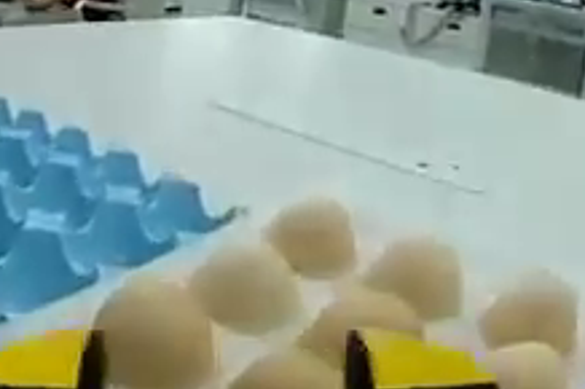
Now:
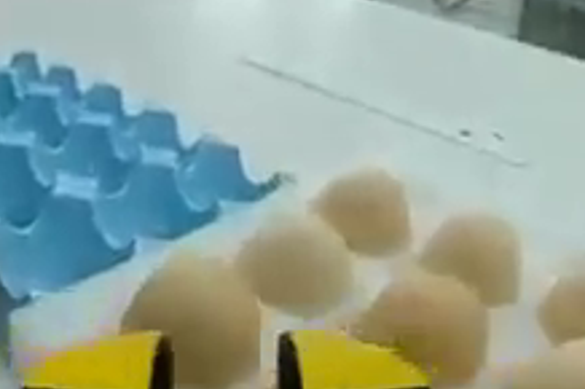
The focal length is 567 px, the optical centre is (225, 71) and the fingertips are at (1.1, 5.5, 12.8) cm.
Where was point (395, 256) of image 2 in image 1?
[339, 277]
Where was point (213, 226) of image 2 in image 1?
[170, 255]
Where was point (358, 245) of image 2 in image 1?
[303, 268]
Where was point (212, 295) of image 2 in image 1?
[165, 314]
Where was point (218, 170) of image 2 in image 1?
[178, 205]
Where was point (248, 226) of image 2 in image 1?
[201, 254]
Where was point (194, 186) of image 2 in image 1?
[154, 220]
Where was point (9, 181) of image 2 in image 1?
out of view
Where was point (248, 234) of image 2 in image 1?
[201, 261]
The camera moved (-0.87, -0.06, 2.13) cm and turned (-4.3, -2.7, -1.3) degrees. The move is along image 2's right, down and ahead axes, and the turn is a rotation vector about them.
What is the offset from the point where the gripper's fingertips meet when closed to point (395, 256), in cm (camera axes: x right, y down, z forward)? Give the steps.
Same point in image 1: (339, 277)
Lens distortion: too large to triangulate
Depth by eye ~ 20.8 cm
Right of the camera ~ 6.7 cm
Down from the camera ~ 7.3 cm
Offset = (right, down, depth) - fingertips = (6.7, 7.3, 20.8) - (1.1, 5.5, 12.8) = (5.6, 1.8, 8.0) cm
Would the fingertips close on that exact spot? no
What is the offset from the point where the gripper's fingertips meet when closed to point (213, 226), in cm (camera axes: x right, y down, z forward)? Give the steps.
Same point in image 1: (170, 255)
Lens distortion: too large to triangulate
Depth by eye ~ 21.5 cm
Right of the camera = (x - centre x) * depth / focal length = (213 - 225) * 21.5 / 567 = -0.5 cm
Down from the camera = (y - centre y) * depth / focal length = (226 - 71) * 21.5 / 567 = 5.9 cm
Offset = (right, down, depth) - fingertips = (-0.5, 5.9, 21.5) - (1.1, 5.5, 12.8) = (-1.6, 0.4, 8.7) cm
Would the fingertips close on that exact spot? no
